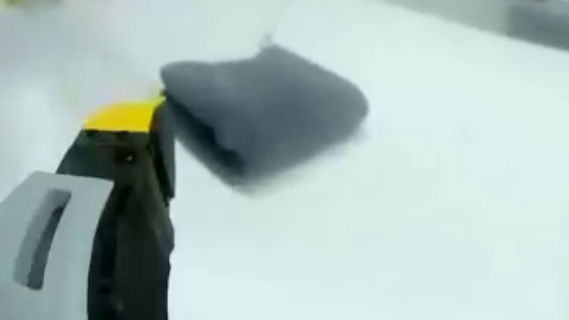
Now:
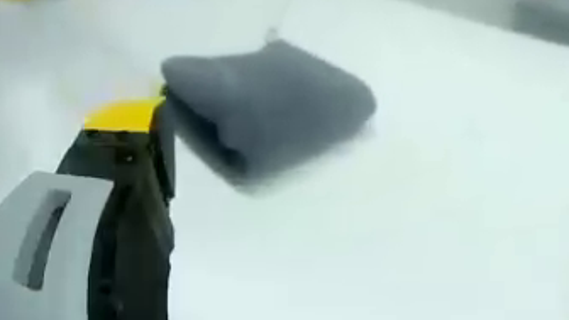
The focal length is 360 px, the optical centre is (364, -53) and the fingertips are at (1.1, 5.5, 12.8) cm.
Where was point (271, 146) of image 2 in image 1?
[267, 148]
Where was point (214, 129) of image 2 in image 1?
[211, 132]
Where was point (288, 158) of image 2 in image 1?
[284, 159]
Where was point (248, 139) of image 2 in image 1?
[245, 141]
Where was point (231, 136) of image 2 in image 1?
[228, 138]
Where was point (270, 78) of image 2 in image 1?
[265, 83]
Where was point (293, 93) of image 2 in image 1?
[288, 97]
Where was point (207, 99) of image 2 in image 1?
[205, 103]
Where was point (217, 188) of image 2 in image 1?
[216, 189]
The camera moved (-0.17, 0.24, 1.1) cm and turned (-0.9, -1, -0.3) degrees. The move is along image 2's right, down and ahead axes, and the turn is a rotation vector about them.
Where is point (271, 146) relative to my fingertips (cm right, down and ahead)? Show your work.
Match in image 1: (267, 148)
Lens distortion: too large to triangulate
Depth by eye ≈ 26.8 cm
Right of the camera ≈ -8.0 cm
Down from the camera ≈ 17.2 cm
From the fingertips = (right, down, depth) - fingertips = (-8.0, 17.2, 26.8) - (1.1, 5.5, 12.8) = (-9.1, 11.7, 14.0) cm
Between the fingers? no
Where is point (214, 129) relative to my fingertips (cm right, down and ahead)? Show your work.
Match in image 1: (211, 132)
Lens distortion: too large to triangulate
Depth by eye ≈ 27.2 cm
Right of the camera ≈ -13.5 cm
Down from the camera ≈ 16.3 cm
From the fingertips = (right, down, depth) - fingertips = (-13.5, 16.3, 27.2) - (1.1, 5.5, 12.8) = (-14.6, 10.8, 14.4) cm
Between the fingers? no
